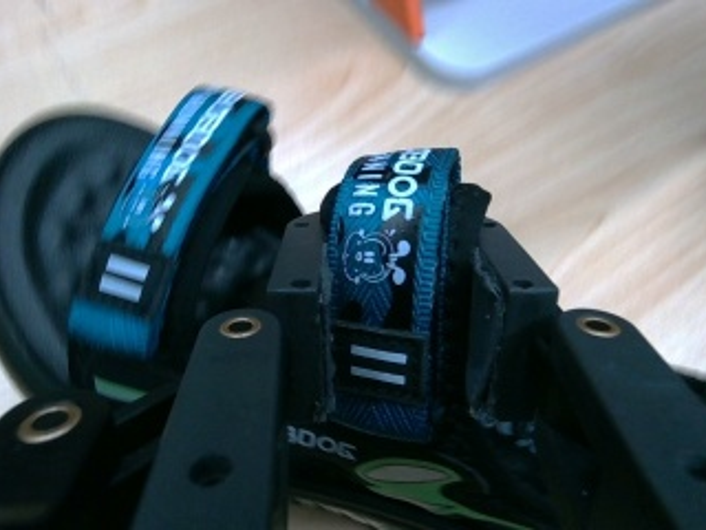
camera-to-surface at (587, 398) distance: 63 mm
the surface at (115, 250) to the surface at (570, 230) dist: 178 mm
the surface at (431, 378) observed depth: 94 mm
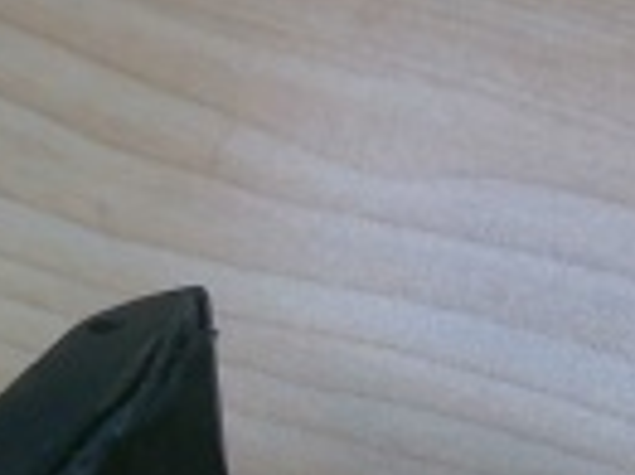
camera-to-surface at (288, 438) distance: 140 mm
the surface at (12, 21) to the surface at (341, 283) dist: 80 mm
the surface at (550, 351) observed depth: 137 mm
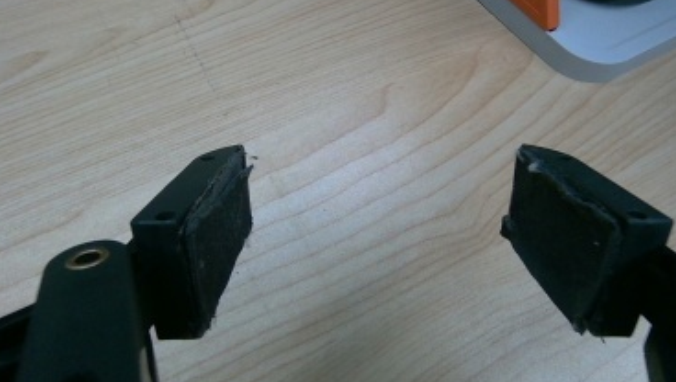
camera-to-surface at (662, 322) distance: 66 mm
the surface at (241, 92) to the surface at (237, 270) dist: 83 mm
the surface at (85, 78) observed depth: 185 mm
